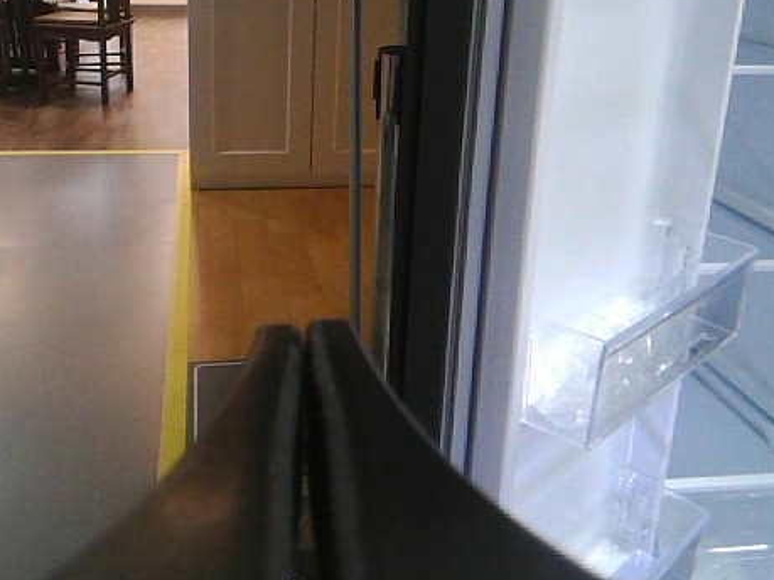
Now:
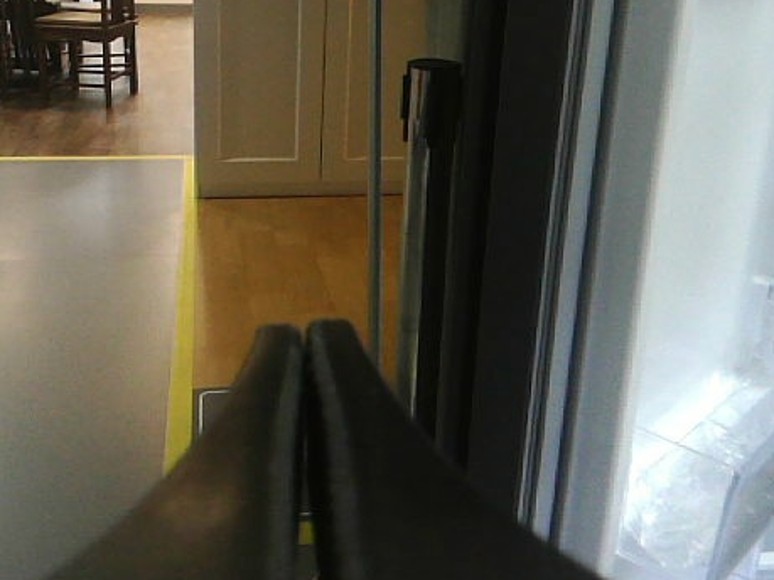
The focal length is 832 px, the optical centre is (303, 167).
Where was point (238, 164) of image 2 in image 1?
[231, 157]
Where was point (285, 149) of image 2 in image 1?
[277, 142]
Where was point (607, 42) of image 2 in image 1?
[502, 16]
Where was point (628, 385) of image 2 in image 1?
[524, 284]
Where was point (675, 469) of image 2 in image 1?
[563, 352]
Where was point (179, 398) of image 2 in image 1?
[175, 372]
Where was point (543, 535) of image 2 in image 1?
[464, 409]
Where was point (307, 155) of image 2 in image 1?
[298, 149]
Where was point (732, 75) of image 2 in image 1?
[621, 47]
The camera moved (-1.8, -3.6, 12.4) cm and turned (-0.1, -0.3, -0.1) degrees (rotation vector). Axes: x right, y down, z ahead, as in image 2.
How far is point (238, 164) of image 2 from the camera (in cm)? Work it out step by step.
Match in image 1: (231, 157)
Lens distortion: small
Without the rotation = (231, 157) rotated by (0.1, 0.3, 0.1) degrees = (235, 155)
Disparity in y = 155 - 164 = -9 px, too small to triangulate
Depth by eye ≈ 346.6 cm
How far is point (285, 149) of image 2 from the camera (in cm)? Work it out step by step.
Match in image 1: (277, 142)
Lens distortion: small
Without the rotation = (277, 142) rotated by (0.1, 0.3, 0.1) degrees = (281, 141)
Disparity in y = 141 - 149 = -8 px, too small to triangulate
Depth by eye ≈ 345.9 cm
